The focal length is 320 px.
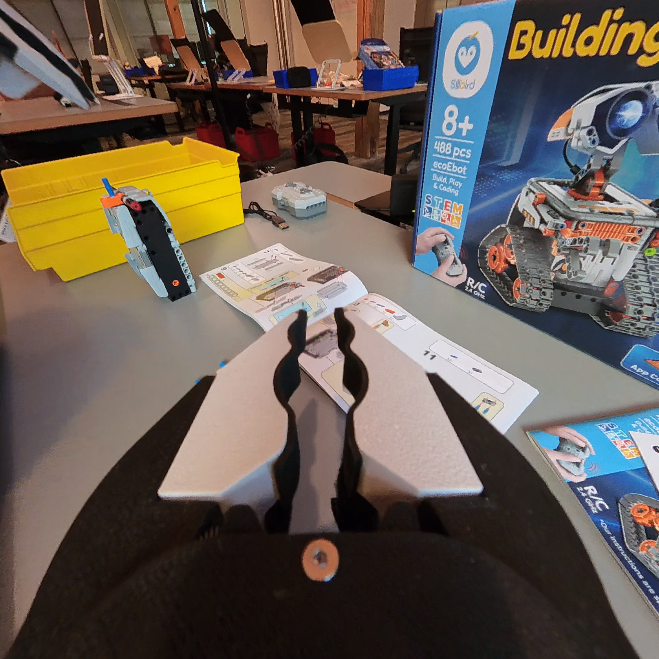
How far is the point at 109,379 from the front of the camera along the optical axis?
276 millimetres

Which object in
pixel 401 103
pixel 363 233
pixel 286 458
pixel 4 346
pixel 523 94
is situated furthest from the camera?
pixel 401 103

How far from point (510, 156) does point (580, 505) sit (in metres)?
0.247

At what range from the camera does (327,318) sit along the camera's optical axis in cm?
31.7

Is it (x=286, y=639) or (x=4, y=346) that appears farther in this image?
(x=4, y=346)

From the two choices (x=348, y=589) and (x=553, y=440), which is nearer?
(x=348, y=589)

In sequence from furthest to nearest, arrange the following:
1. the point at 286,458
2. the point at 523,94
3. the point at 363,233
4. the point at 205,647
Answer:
the point at 363,233, the point at 523,94, the point at 286,458, the point at 205,647

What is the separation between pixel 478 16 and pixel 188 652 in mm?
348

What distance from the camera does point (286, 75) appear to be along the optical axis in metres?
2.389

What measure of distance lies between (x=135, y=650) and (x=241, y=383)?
5.8 cm

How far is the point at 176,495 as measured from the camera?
6.2 cm

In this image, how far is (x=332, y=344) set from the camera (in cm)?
28.5

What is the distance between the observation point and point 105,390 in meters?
0.267

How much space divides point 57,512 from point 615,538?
32.5 cm

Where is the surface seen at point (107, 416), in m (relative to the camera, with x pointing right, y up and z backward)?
(-0.177, -0.070, -0.245)

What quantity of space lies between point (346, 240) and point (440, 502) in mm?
434

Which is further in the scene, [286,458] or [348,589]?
[286,458]

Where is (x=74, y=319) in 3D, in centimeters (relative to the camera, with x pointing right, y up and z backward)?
(-28.4, 1.0, -34.8)

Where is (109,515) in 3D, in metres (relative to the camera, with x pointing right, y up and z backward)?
(-0.042, -0.035, -0.058)

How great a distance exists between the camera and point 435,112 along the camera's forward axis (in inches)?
11.34

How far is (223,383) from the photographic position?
0.091 meters

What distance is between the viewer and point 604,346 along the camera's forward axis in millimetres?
258

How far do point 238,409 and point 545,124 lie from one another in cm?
27.9
